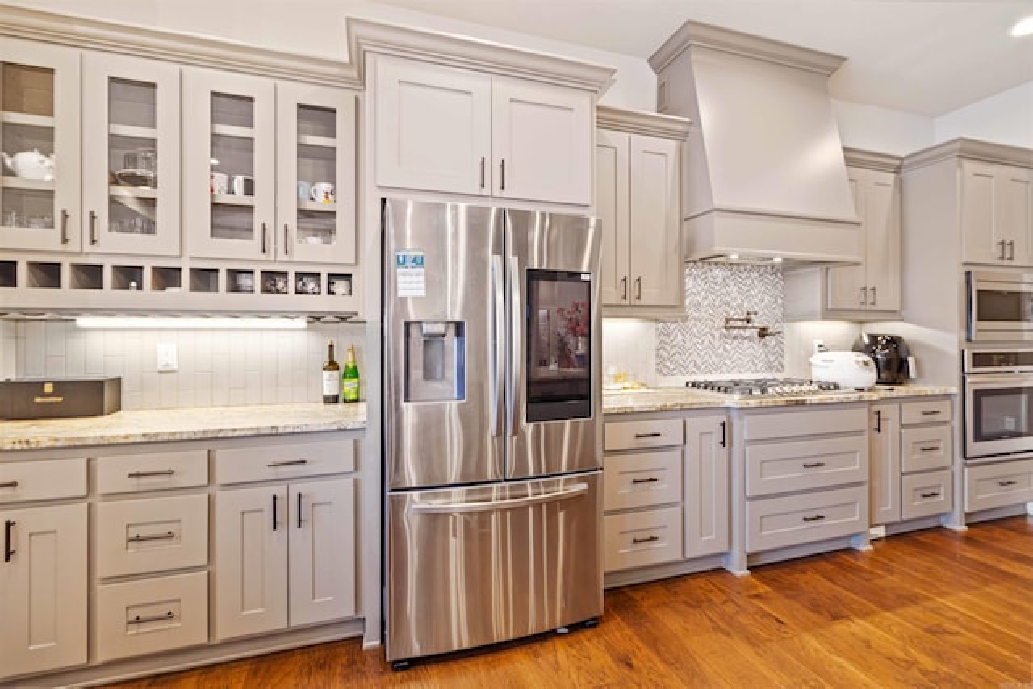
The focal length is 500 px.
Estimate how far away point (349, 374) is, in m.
2.498
